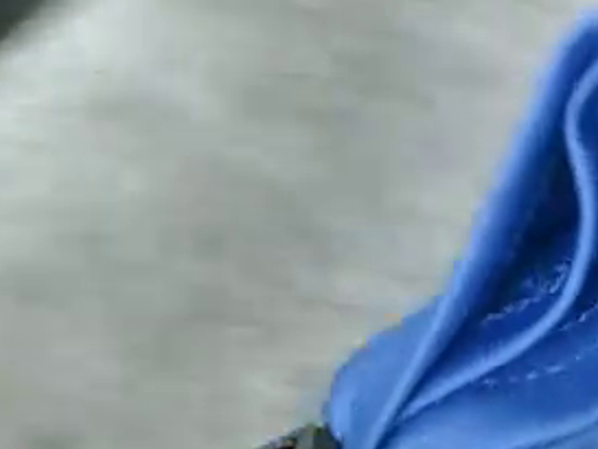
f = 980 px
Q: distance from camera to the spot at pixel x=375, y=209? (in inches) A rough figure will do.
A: Roughly 9 in from the viewpoint.
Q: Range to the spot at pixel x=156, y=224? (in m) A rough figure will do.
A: About 0.24 m.
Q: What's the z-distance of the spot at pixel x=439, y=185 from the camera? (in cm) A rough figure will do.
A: Maybe 24 cm.
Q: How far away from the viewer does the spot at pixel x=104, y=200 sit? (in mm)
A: The camera is 246 mm from the spot at pixel x=104, y=200.
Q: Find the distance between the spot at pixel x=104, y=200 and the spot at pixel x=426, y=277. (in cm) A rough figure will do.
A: approx 8 cm
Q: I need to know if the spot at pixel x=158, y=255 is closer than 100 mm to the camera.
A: Nope
